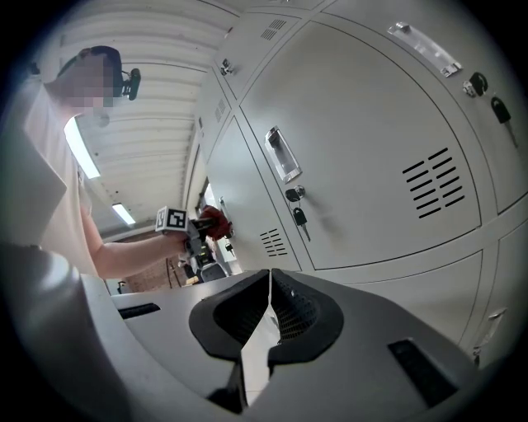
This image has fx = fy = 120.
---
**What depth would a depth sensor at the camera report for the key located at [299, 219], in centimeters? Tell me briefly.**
It's about 18.0 cm away.

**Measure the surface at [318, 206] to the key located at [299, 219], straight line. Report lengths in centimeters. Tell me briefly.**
Estimated: 4.1 cm.

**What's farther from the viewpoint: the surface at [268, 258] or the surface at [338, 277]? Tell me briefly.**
Farther: the surface at [268, 258]

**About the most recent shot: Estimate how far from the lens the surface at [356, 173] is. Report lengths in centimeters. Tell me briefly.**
Its depth is about 14.0 cm.

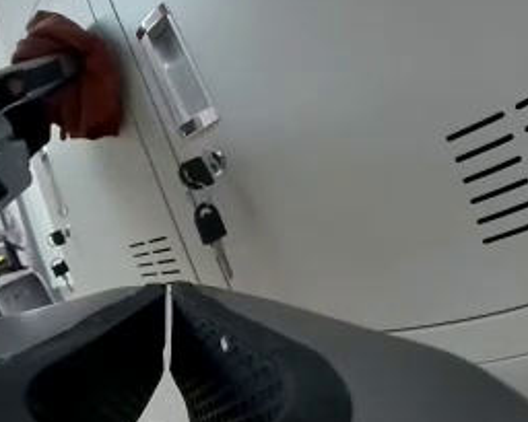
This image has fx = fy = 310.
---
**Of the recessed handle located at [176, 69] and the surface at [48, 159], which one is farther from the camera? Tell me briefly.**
The surface at [48, 159], I'd say.

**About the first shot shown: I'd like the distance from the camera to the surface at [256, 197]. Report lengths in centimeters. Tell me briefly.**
That's 29.5 cm.

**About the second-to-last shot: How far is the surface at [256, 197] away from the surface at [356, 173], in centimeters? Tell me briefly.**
Around 21.0 cm, point to point.

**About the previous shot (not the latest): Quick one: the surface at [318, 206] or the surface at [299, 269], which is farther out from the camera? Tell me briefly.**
The surface at [299, 269] is more distant.

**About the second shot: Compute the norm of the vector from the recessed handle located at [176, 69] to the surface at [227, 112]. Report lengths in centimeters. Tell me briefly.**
The distance is about 5.8 cm.

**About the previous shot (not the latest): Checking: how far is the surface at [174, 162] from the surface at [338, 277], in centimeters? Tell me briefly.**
That's roughly 261.7 cm.

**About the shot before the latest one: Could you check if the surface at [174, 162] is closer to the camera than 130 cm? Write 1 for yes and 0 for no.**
0

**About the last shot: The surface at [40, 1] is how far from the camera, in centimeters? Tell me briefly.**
Close to 27.3 cm.

